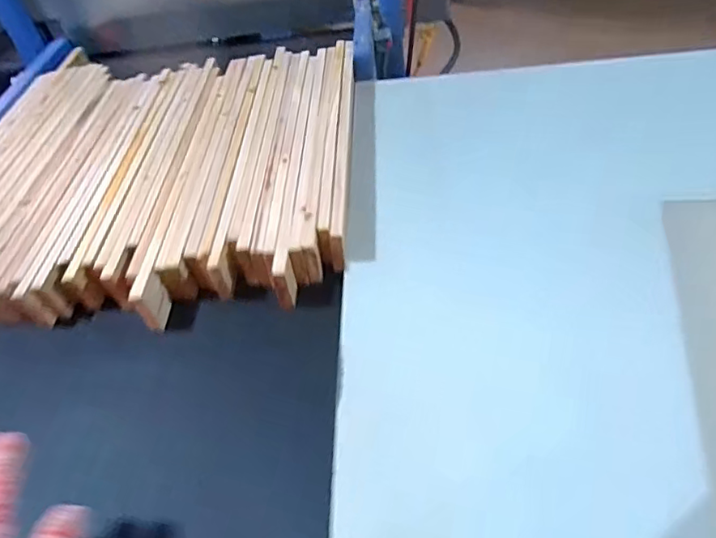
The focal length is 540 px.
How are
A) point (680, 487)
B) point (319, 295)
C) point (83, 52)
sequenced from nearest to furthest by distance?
point (680, 487), point (319, 295), point (83, 52)

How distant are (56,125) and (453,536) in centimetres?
83.5

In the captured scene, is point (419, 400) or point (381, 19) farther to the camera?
point (381, 19)

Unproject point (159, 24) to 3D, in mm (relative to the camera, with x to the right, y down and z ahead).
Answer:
(-413, -509, 1118)

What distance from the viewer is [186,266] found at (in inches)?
24.56

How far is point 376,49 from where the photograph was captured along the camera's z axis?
1004 mm

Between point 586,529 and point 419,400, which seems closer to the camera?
point 586,529

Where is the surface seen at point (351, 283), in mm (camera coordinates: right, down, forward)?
(-8, 17, 618)

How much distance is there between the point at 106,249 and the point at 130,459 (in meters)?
0.258

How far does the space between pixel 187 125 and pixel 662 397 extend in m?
0.716

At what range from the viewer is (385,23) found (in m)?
1.002

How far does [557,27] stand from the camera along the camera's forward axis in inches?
96.92

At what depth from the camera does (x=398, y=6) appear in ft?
3.305

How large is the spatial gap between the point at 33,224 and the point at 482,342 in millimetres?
584

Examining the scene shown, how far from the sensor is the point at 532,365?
555 mm

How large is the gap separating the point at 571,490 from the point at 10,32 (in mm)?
1219

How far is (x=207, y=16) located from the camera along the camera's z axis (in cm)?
112.1

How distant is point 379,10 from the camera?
98.8cm

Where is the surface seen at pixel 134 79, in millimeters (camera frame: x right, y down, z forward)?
(-390, -330, 937)

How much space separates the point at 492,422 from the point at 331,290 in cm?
23.4

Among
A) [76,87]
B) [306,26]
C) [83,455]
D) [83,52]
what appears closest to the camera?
[83,455]

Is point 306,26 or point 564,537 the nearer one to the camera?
point 564,537

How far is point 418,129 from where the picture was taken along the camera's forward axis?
811 millimetres
